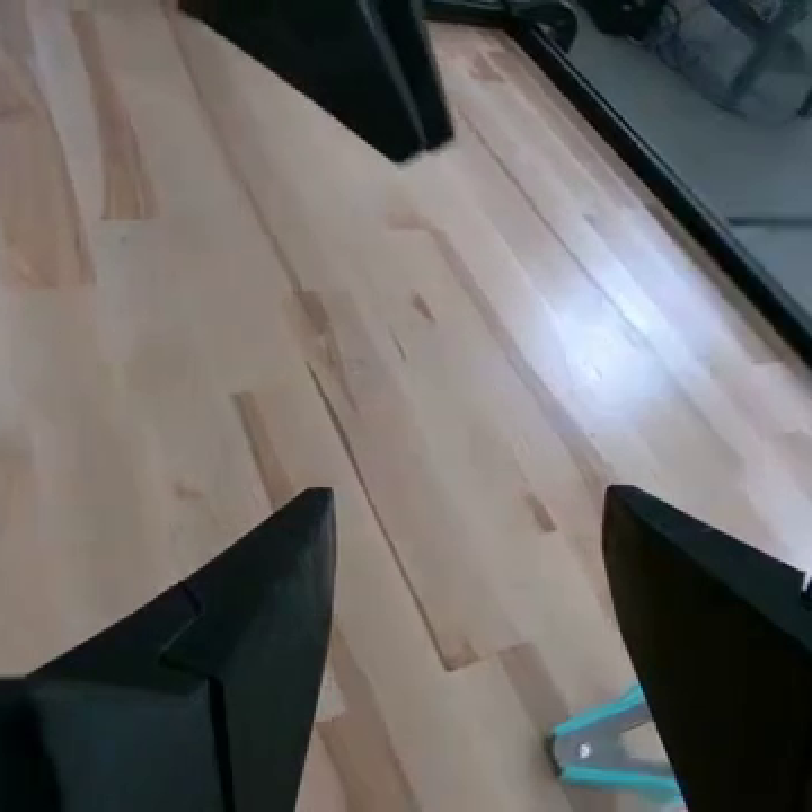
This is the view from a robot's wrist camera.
Determine the lateral and vertical displacement of the end effector required to align it with the remover at (x=607, y=740) in the gripper's own frame. Use cm.
6.3 right, 16.7 down
Moving forward 10 centimeters along where it's aimed, does the hand stay short of the remover at (x=607, y=740)? True or false?
true
